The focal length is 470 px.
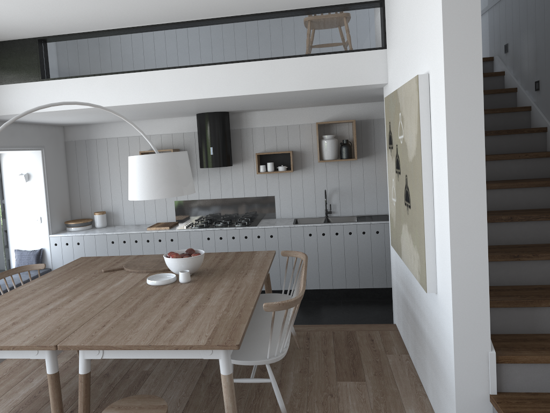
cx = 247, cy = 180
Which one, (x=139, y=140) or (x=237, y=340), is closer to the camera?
(x=237, y=340)

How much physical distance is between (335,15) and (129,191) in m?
2.37

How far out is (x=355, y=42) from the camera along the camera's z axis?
4.11 metres

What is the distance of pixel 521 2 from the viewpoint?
415 centimetres

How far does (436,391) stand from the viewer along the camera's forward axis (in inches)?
111

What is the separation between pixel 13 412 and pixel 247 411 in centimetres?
160

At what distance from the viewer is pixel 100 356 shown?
2.44m

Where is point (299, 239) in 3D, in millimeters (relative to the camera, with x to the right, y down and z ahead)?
(617, 680, 5570)

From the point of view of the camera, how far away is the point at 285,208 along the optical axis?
20.2 ft

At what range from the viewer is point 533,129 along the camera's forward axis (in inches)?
149

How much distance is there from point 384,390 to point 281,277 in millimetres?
2513

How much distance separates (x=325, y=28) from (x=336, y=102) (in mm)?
1536

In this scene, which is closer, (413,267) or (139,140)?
(413,267)

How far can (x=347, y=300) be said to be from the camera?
5463 millimetres

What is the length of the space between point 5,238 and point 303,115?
4120mm

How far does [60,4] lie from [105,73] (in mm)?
881

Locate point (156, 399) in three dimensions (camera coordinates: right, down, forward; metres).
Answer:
(-0.46, 1.10, 2.38)

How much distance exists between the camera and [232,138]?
6.17 meters

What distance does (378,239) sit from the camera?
5.44 meters

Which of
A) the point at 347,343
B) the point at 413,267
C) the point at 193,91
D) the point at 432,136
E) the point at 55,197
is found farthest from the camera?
the point at 55,197

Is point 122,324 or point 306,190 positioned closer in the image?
point 122,324

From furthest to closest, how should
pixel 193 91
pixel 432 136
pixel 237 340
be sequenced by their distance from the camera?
1. pixel 193 91
2. pixel 432 136
3. pixel 237 340

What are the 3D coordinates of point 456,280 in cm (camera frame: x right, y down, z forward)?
(104, 49, 235)
